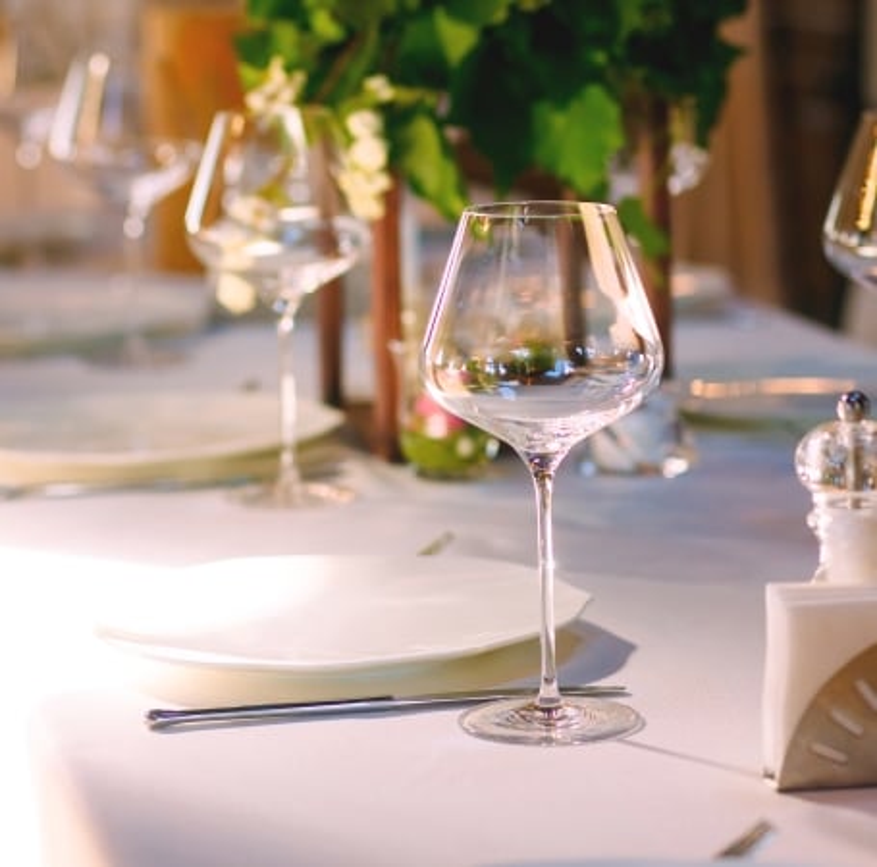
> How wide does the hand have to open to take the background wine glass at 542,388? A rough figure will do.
~0.1 m.
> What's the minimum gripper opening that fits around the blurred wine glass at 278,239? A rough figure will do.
~0.1 m.
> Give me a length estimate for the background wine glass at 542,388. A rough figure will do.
~0.2 m.
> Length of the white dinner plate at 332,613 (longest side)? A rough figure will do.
~0.2 m.
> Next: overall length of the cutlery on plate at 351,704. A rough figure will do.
~0.2 m.
